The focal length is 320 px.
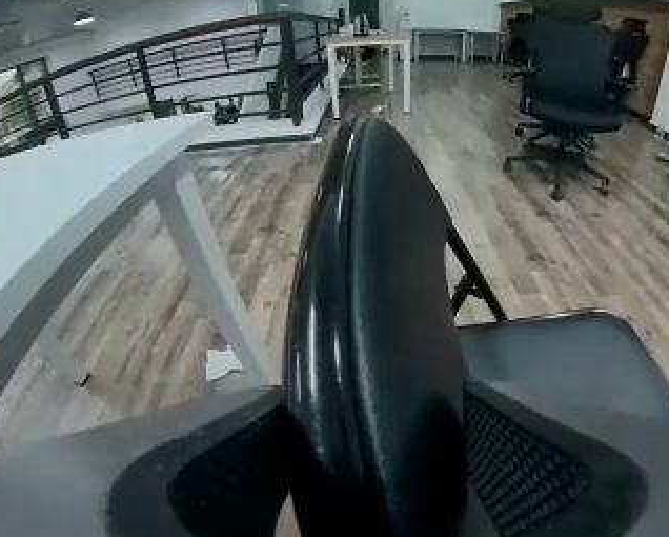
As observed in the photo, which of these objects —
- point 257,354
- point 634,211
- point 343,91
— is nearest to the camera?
point 257,354

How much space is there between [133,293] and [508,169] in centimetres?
223.1

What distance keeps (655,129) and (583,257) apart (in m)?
2.918

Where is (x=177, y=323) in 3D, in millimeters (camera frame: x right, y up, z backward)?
(-626, -225, -1242)

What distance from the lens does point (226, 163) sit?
2449 millimetres

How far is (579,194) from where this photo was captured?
152.0 cm

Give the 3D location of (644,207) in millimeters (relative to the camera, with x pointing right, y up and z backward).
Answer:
(1822, 316, -1341)

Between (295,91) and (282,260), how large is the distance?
1.811 meters

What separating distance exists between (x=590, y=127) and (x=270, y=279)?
5.860 feet

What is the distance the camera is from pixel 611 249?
45.62 inches

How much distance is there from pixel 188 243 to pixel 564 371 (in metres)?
0.676

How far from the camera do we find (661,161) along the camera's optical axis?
5.730ft

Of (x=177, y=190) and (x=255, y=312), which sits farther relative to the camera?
(x=255, y=312)

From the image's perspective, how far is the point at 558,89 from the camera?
1512mm

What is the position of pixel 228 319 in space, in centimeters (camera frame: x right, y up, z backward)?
(-22.2, -10.7, -66.4)

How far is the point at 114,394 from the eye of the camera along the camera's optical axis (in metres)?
1.001

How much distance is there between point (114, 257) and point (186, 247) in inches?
56.92

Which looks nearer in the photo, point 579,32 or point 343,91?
point 579,32

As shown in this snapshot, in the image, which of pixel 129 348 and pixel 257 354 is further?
pixel 129 348

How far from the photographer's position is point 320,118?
2839 mm

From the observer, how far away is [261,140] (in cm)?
265.6

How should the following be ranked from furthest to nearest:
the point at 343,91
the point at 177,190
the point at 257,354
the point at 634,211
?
the point at 343,91 → the point at 634,211 → the point at 257,354 → the point at 177,190

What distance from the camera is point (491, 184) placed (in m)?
1.708
